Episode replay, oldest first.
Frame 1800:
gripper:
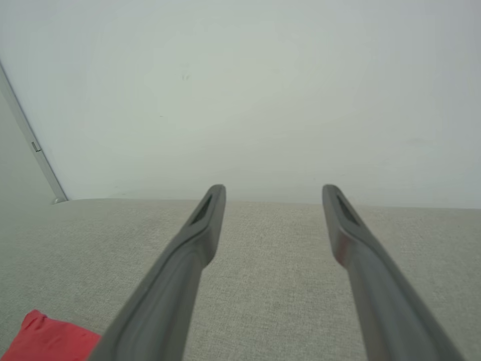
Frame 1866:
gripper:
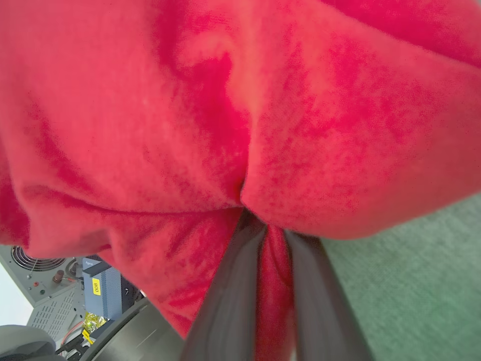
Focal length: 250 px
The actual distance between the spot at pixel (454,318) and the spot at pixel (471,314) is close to 0.5 cm.
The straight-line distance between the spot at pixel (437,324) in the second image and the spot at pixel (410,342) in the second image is 1.1 cm.
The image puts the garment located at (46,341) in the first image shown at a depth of 26.9 cm.
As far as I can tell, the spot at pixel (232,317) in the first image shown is 26.3 cm from the camera.
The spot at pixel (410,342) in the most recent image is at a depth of 7.1 cm.
